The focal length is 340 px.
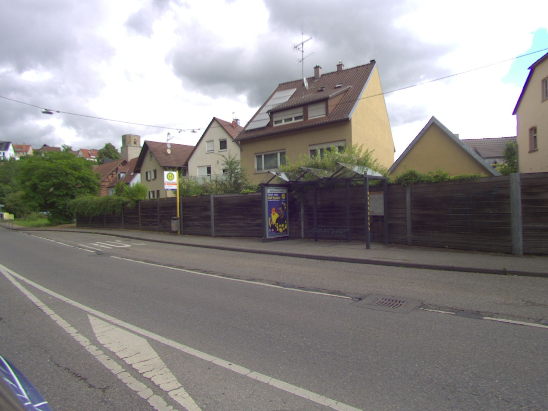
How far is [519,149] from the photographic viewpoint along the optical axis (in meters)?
25.8

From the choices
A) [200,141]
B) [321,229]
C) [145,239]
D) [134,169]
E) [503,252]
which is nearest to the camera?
[503,252]

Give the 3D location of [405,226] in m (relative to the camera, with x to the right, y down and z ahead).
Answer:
(4.37, 0.69, 11.22)

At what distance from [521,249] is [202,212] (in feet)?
43.9

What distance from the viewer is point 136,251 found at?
14.3 metres

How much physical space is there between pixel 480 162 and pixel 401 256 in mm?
11896

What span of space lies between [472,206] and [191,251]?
32.6 ft

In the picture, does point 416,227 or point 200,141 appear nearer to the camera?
point 416,227

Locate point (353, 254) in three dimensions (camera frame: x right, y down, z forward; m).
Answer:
(2.33, 1.39, 9.87)

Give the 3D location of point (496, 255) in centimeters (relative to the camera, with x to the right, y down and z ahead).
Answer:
(580, 126, 873)

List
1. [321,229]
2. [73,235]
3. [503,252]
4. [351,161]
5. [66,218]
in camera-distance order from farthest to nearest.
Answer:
[66,218], [73,235], [321,229], [351,161], [503,252]

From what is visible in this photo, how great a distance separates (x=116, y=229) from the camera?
26323 mm

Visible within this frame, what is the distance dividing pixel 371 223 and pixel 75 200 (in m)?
33.5

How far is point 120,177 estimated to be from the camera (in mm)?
55304

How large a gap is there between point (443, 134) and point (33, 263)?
19569 mm

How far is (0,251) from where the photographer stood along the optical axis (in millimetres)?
16225

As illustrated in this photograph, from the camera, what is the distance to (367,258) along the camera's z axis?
29.6 feet

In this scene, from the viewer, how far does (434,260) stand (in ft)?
27.7

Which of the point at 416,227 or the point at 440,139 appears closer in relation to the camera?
the point at 416,227

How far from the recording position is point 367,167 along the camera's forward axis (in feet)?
40.9

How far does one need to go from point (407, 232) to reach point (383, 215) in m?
1.08

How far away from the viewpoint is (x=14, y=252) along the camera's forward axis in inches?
611

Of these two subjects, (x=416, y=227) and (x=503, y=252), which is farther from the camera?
(x=416, y=227)
